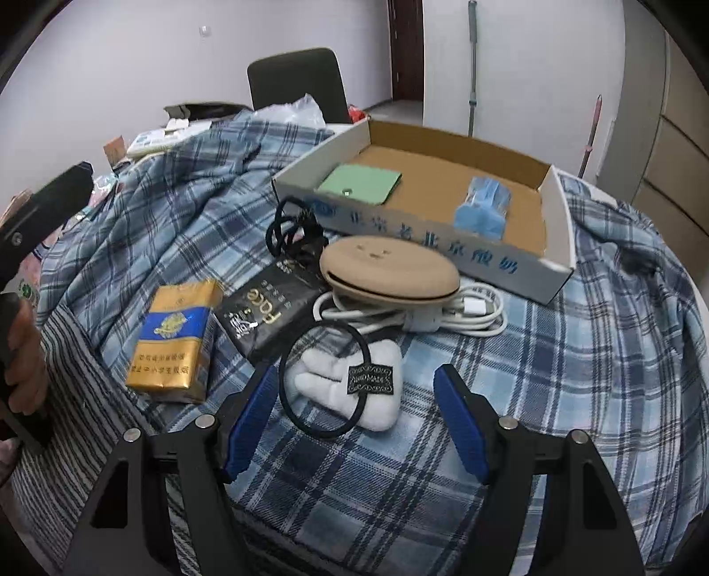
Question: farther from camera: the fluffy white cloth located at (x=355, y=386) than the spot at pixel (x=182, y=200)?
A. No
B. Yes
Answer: A

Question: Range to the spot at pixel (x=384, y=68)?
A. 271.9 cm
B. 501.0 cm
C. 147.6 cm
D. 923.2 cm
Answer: A

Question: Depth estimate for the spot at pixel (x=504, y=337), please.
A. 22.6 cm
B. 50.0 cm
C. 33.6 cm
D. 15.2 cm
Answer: D

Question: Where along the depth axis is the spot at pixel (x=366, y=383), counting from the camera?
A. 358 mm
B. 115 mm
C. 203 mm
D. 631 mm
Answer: B

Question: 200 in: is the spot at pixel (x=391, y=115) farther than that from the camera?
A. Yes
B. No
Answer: B

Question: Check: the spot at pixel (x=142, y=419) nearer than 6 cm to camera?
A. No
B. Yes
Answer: A

